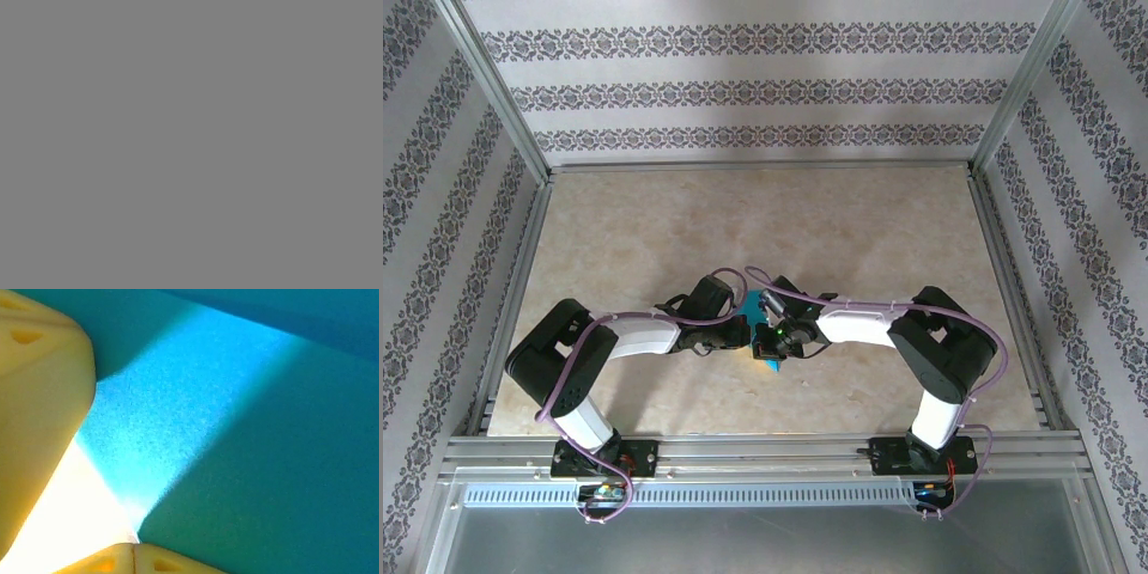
Question: In three-dimensional space, how far apart are the paper at x=259, y=423 and the point at x=144, y=292?
(a) 5.2 cm
(b) 2.8 cm
Answer: (b)

Question: How distant is the point at x=183, y=367 from the point at x=354, y=570?
(a) 2.6 cm
(b) 1.1 cm
(c) 4.1 cm
(d) 1.7 cm
Answer: (c)

Question: Where along the depth axis is the paper at x=259, y=423, counting from the camera?
(a) 13.4 cm
(b) 6.8 cm
(c) 3.4 cm
(d) 1.7 cm
Answer: (b)

